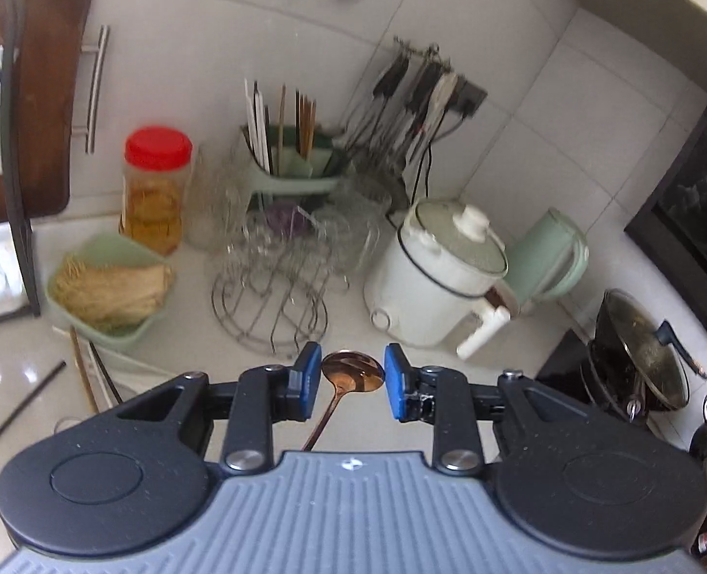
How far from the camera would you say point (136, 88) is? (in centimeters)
About 35.6cm
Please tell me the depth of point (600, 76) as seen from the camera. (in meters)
About 0.733m
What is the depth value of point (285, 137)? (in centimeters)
About 55.0cm
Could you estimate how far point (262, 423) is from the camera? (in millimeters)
About 75mm
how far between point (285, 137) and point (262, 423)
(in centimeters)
About 55.5cm
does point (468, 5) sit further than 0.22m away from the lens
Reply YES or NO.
YES
